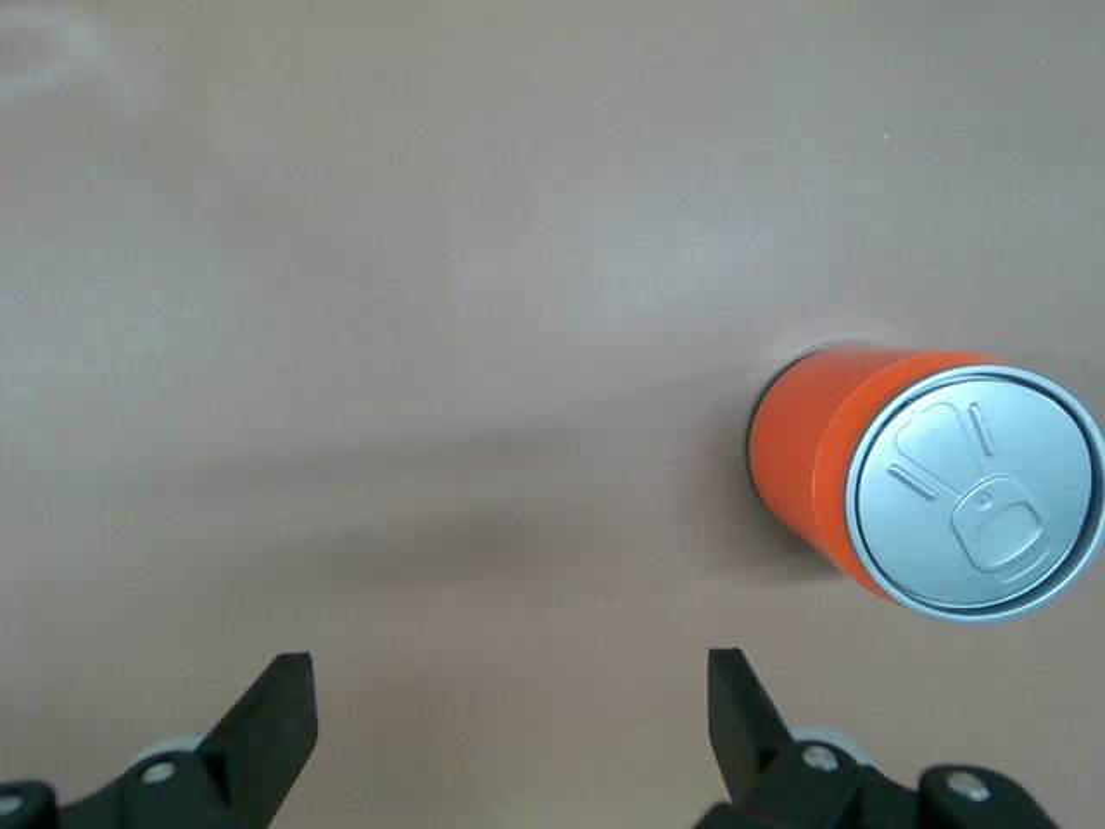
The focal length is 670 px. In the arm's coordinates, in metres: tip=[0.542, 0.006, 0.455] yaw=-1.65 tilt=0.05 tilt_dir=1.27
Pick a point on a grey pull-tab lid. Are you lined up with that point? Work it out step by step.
Grey pull-tab lid: pixel (972, 508)
Spot straight below the gripper: (565, 430)
Offset right in the picture ≈ 0.262 m
Offset up in the picture ≈ -0.028 m
Picture right, in the arm's axes = (cos(yaw), sin(yaw)) = (cos(-1.65), sin(-1.65)) = (-0.079, -0.997)
Picture up, in the arm's axes = (-sin(yaw), cos(yaw)) = (0.997, -0.079)
Move = offset right × picture right + offset up × picture up = 0.262 × (-0.079, -0.997) + (-0.028) × (0.997, -0.079) = (-0.049, -0.259) m
Goal = tip + move = (0.542, 0.006) + (-0.049, -0.259) = (0.493, -0.253) m
Length of the move = √((-0.049)² + (-0.259)²) = 0.264 m
Lined up (within 0.02 m)? 0.264 ≥ 0.02, so no
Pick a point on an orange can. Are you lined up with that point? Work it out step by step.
Orange can: pixel (938, 470)
Spot straight below the gripper: (565, 430)
Offset right in the picture ≈ 0.239 m
Offset up in the picture ≈ -0.004 m
Picture right, in the arm's axes = (cos(yaw), sin(yaw)) = (cos(-1.65), sin(-1.65)) = (-0.079, -0.997)
Picture up, in the arm's axes = (-sin(yaw), cos(yaw)) = (0.997, -0.079)
Move = offset right × picture right + offset up × picture up = 0.239 × (-0.079, -0.997) + (-0.004) × (0.997, -0.079) = (-0.023, -0.238) m
Goal = tip + move = (0.542, 0.006) + (-0.023, -0.238) = (0.519, -0.232) m
Length of the move = √((-0.023)² + (-0.238)²) = 0.239 m
Lined up (within 0.02 m)? 0.239 ≥ 0.02, so no
